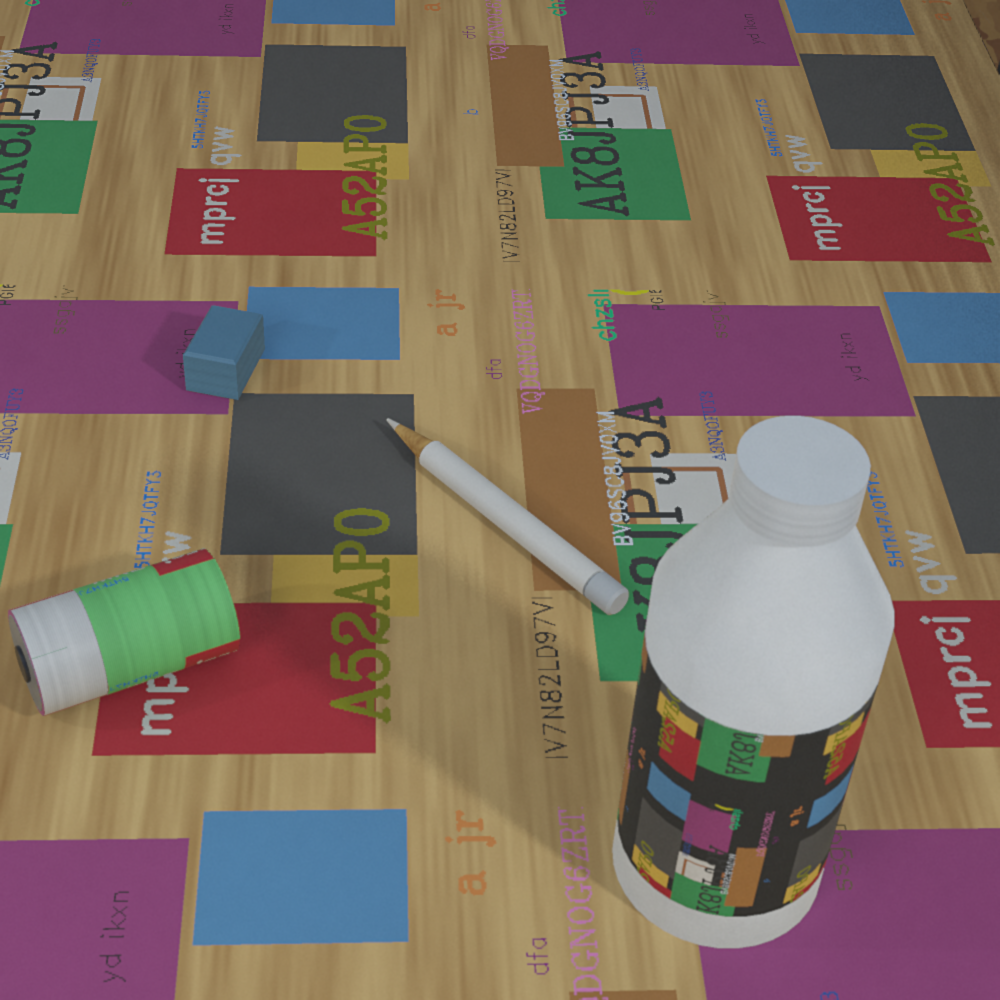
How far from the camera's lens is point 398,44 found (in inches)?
32.81

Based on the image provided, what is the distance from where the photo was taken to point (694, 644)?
1.384ft

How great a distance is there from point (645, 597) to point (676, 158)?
26.3cm

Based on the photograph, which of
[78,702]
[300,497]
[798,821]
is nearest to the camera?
[798,821]

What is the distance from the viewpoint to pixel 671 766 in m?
0.45

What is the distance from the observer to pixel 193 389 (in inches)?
25.39

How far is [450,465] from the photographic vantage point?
61.1 centimetres

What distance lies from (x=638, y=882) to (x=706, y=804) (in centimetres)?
5.1

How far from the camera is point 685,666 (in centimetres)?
42.6

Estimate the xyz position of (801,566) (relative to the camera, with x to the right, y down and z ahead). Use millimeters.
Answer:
(68, 15, 409)

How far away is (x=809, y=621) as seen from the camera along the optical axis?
16.24 inches

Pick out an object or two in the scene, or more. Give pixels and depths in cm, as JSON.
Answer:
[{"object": "bottle", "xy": [753, 693], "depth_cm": 41.8}, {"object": "pen", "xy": [516, 521], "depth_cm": 59.3}]

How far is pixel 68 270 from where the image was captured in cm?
69.6

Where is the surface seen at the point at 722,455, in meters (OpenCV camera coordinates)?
(0.079, -0.016, 0.636)

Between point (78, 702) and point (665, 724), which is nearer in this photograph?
point (665, 724)

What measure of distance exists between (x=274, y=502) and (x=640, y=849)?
0.19 meters

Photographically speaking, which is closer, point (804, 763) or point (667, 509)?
point (804, 763)

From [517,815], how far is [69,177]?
0.36 meters
